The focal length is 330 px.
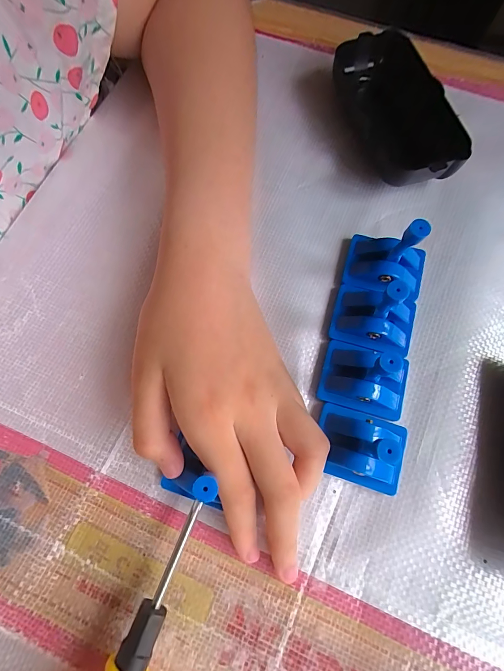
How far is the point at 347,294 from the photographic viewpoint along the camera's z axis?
192mm

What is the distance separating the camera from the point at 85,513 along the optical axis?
16.3 centimetres

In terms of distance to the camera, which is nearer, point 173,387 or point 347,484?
point 173,387

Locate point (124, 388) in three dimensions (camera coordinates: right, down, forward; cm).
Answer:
(-6.9, 2.9, 18.1)

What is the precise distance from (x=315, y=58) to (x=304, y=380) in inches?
9.85

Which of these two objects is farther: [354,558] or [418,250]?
[418,250]

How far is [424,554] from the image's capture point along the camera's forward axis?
157mm

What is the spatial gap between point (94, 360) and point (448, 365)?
19.7 cm

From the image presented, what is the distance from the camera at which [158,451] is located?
14.8cm

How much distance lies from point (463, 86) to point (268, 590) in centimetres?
34.6

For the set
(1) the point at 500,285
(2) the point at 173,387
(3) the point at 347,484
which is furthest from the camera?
(1) the point at 500,285

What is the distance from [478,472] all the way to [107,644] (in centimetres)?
19.3

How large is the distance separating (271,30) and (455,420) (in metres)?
0.308

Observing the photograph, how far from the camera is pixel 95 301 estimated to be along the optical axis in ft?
0.649

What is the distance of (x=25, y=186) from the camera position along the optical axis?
0.219 m

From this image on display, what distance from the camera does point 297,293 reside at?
0.198 m

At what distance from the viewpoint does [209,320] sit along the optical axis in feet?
0.495

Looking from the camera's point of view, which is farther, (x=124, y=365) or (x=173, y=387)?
(x=124, y=365)

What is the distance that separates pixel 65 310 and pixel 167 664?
183 mm

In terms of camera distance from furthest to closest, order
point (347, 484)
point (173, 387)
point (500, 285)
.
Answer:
point (500, 285), point (347, 484), point (173, 387)

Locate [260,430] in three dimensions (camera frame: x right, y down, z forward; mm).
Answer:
(4, 41, 142)

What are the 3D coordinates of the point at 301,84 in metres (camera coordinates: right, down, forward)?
(0.037, -0.186, 0.248)

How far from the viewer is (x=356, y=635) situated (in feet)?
0.489
